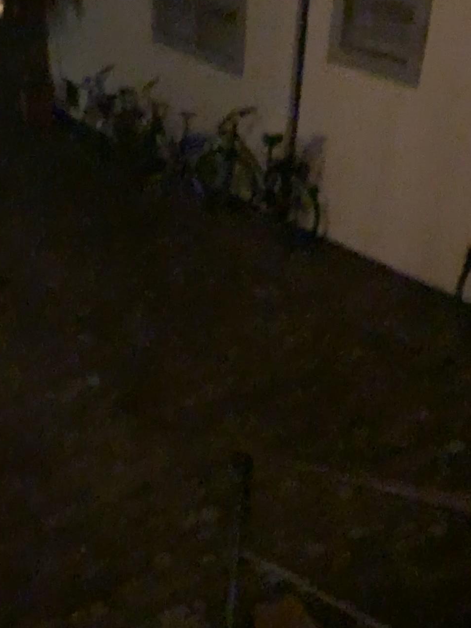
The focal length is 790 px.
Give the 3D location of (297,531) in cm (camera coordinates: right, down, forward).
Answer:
(29, 102, 369)

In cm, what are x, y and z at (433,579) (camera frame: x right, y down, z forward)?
(85, 114, 340)

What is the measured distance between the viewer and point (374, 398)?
186 inches

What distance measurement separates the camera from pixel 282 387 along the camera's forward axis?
4.85 metres

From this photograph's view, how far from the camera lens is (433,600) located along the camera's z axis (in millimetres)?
3313

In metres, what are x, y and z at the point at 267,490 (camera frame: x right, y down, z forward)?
(0.16, 0.89, 3.96)

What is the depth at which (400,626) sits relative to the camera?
320 centimetres

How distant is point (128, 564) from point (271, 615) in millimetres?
838

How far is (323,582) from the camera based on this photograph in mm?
3418

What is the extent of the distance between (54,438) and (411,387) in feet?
7.04

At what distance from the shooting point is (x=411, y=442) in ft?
14.1

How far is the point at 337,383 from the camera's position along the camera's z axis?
16.1 feet

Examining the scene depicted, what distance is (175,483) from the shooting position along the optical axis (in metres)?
4.00

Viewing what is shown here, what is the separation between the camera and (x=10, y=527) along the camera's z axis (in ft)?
12.0
